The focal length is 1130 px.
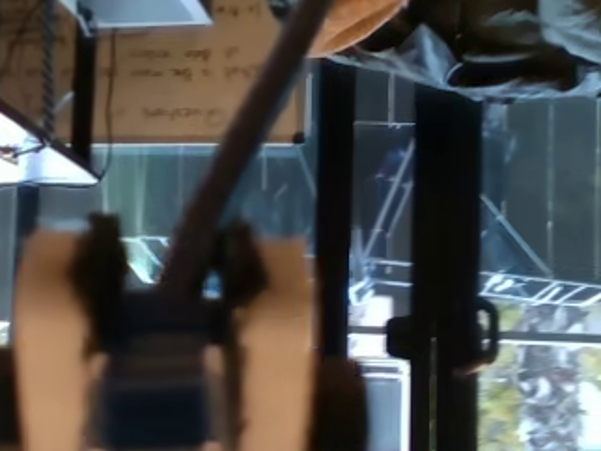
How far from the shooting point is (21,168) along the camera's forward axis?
2.02m

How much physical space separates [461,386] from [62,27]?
1081 millimetres

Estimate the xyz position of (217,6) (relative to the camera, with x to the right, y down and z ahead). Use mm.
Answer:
(-171, -446, 2346)

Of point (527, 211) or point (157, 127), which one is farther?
point (527, 211)

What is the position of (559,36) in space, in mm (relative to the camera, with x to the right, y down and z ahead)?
(403, -295, 1863)

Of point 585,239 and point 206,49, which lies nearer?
point 206,49

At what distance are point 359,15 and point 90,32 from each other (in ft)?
2.90

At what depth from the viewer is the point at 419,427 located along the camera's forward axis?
7.807ft

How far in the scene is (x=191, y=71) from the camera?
2343mm

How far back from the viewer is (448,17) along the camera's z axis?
1896 millimetres

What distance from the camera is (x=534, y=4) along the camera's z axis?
1.84 metres

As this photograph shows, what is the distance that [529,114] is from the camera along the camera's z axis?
3101mm

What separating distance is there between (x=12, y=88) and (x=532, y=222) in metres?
1.50

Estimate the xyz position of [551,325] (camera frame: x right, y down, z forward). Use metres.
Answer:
(0.674, 0.272, 3.139)

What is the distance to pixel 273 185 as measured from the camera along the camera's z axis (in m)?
2.94

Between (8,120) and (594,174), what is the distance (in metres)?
1.84

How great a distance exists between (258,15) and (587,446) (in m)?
1.65

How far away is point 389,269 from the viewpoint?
9.591ft

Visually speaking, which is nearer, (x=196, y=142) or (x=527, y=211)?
(x=196, y=142)

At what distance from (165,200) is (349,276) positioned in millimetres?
522

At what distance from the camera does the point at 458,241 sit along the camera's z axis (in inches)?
95.70
